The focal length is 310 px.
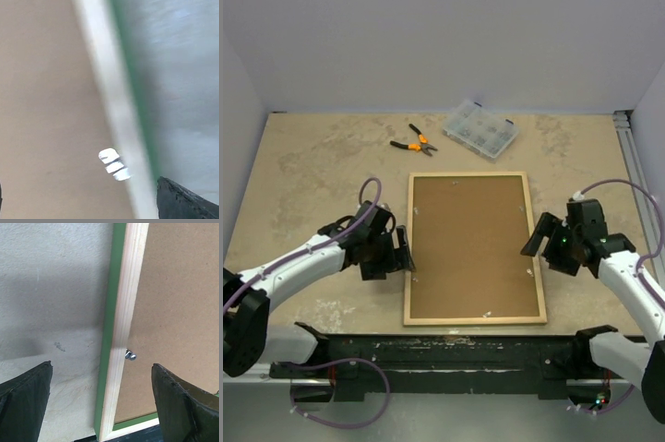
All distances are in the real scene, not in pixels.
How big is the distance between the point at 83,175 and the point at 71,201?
1.13 inches

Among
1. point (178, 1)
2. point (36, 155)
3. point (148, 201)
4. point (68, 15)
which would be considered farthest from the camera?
point (36, 155)

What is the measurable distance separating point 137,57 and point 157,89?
2.3 cm

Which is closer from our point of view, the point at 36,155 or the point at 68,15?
the point at 68,15

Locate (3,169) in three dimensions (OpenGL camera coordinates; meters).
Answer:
(-0.092, -0.051, -0.251)

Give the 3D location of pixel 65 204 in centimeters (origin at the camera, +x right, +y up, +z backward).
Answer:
(-3.7, -7.7, -24.0)

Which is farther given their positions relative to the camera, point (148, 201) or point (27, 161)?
point (27, 161)

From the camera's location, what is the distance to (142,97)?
0.625 ft

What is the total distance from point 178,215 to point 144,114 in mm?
88

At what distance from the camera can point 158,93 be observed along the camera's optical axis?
0.612 feet

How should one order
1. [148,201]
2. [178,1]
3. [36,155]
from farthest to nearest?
1. [36,155]
2. [148,201]
3. [178,1]

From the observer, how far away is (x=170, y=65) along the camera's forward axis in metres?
0.179

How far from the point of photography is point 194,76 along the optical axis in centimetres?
17.7

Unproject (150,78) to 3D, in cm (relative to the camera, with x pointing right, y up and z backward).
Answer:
(2.3, 1.8, -18.6)

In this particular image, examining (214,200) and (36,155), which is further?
(36,155)

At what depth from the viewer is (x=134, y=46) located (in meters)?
0.183

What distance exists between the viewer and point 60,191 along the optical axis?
0.237 m

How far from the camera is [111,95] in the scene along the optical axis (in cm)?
19.7

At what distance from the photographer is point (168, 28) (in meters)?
0.173

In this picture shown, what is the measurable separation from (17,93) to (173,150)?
0.117 m

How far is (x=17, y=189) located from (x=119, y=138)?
0.111 metres

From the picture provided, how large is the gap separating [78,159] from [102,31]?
0.303 feet

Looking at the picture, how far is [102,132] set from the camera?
0.208m
